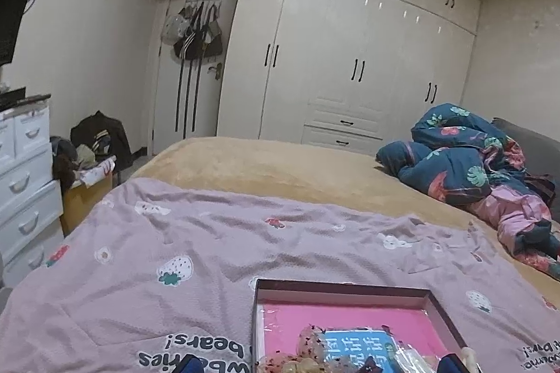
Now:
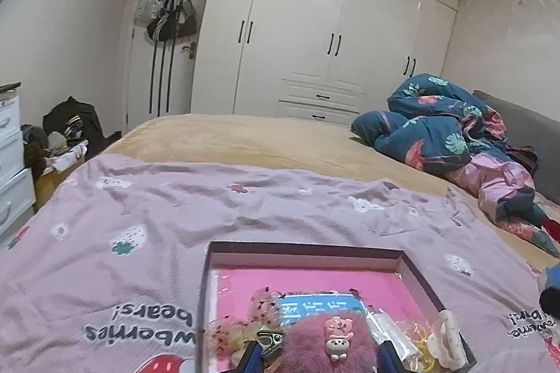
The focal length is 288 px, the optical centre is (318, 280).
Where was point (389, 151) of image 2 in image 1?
[412, 182]
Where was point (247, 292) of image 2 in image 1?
[293, 328]
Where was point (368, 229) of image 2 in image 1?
[397, 267]
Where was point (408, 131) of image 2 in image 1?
[431, 162]
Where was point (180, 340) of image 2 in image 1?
[233, 370]
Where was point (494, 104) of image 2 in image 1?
[513, 132]
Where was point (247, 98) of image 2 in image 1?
[273, 122]
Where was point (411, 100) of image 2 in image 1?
[435, 131]
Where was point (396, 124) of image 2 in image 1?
[420, 155]
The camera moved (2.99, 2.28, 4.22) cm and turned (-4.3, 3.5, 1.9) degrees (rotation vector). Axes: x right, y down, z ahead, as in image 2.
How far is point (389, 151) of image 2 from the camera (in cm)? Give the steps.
Match in image 1: (412, 182)
Lens distortion: too large to triangulate
Estimated depth ~ 122.1 cm
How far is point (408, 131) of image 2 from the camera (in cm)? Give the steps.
Match in image 1: (431, 162)
Lens distortion: too large to triangulate
Estimated depth ~ 113.9 cm
